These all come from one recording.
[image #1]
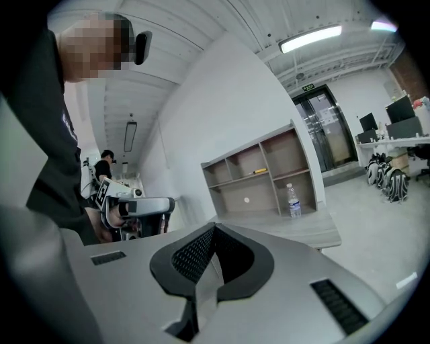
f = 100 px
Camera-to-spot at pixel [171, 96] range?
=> 1.45 m
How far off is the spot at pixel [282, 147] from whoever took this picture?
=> 0.65 m
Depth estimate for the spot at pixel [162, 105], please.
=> 1.67 m
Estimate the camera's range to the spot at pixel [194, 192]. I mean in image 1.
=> 1.37 m
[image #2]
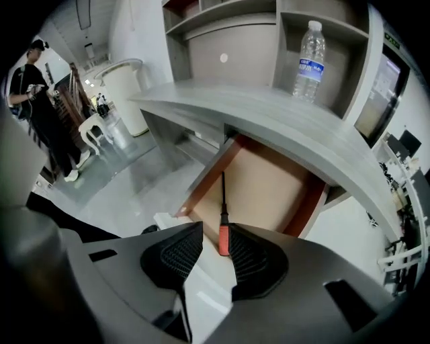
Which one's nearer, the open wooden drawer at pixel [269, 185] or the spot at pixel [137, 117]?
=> the open wooden drawer at pixel [269, 185]
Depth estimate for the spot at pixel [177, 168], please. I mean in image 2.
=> 0.93 m
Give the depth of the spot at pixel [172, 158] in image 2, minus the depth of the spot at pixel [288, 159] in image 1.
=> 0.19 m
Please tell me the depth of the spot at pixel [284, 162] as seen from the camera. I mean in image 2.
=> 0.17 m
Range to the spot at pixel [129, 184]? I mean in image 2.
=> 0.73 m
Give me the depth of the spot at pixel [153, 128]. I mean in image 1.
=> 2.01 m
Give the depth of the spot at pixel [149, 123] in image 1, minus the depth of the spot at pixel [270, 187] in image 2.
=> 1.80 m
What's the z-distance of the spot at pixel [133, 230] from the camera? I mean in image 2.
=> 0.62 m
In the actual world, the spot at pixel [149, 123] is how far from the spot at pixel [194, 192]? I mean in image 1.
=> 1.95 m
